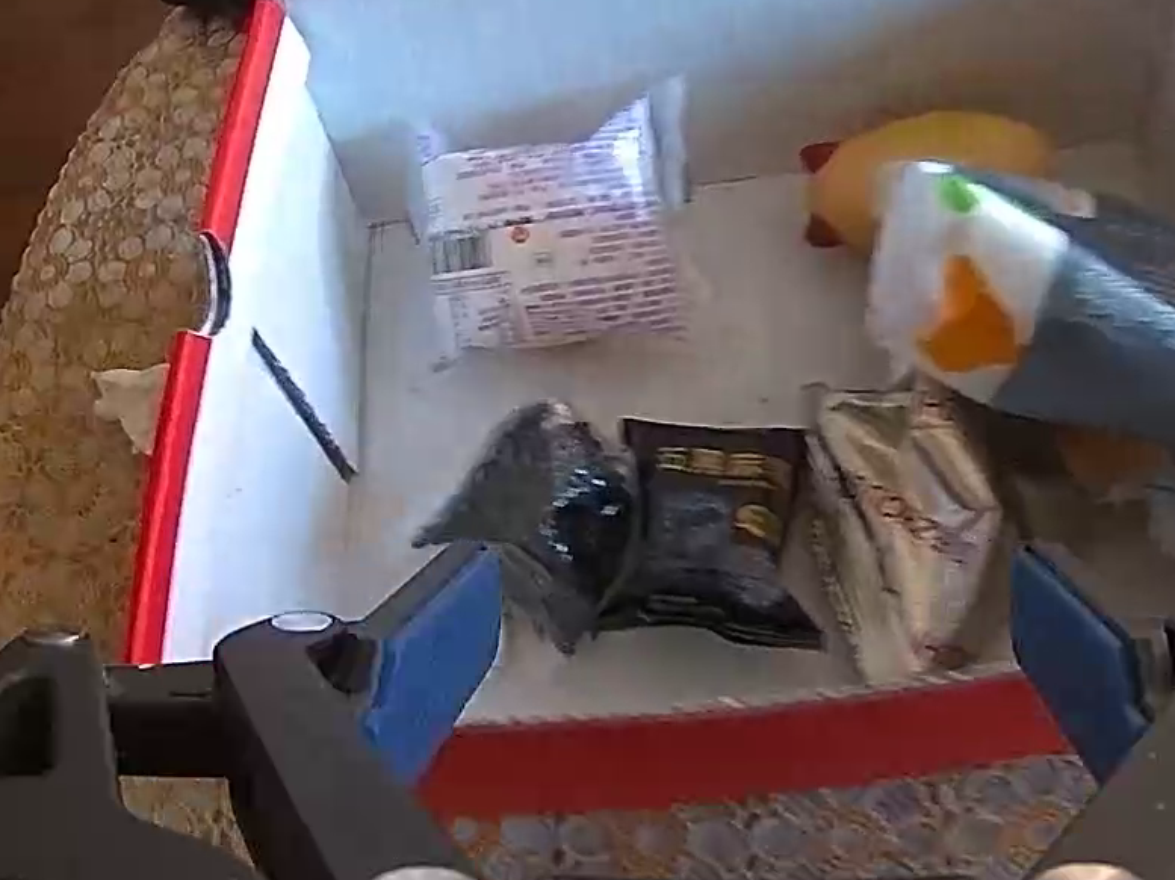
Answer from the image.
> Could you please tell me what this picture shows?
A gripper with blue pads is positioned over an open white box with red edges that holds several small wrapped packets and a yellow-orange object with red parts, all on a patterned surface.
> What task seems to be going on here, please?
The gripper seems to be picking up or placing small packets in a box.
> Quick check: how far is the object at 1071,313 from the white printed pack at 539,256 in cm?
~14.9 cm
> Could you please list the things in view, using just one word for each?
Box, packets, gripper, tablecloth, toy
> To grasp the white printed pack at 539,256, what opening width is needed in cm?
~7.0 cm
